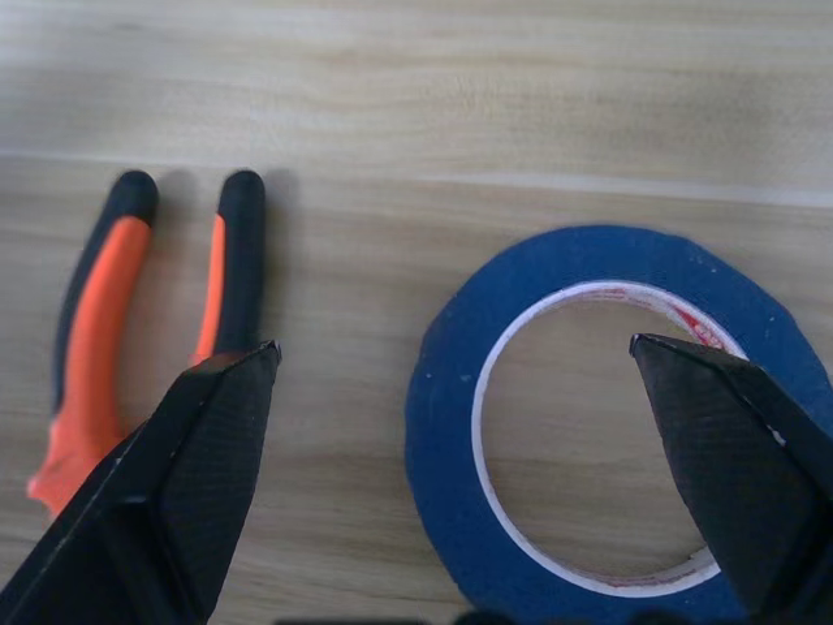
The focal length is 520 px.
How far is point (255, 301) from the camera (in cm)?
14.7
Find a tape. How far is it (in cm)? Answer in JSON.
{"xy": [652, 270], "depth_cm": 14.7}
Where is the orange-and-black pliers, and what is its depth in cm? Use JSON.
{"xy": [85, 430], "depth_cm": 13.2}
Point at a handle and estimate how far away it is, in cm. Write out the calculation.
Pixel: (236, 270)
Opposite edges: (210, 265), (263, 274)
Size in the image = √((263 − 210)² + (274 − 265)²) = 54 px
Real size ≈ 1.5 cm
Distance = focal length × real size ÷ size in the image = 520 × 1.5 ÷ 54 = 14.4 cm
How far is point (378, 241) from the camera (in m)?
0.16
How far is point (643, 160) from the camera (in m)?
0.17
